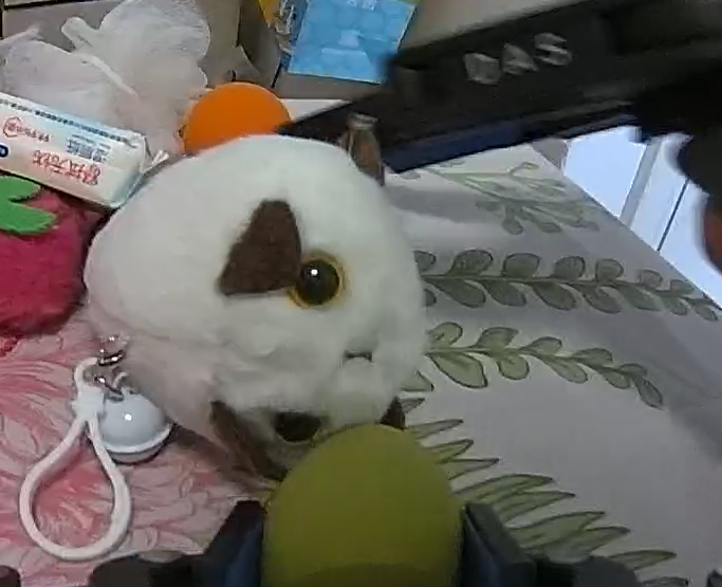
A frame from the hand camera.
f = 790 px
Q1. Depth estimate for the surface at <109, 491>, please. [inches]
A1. ~6.8 in

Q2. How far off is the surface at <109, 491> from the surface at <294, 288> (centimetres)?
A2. ~6.9 cm

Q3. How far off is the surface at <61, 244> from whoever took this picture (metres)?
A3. ~0.203 m

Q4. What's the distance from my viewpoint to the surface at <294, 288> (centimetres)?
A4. ~14.9 cm

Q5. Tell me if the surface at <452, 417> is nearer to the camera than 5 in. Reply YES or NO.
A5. NO

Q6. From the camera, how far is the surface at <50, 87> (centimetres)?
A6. ~26.0 cm

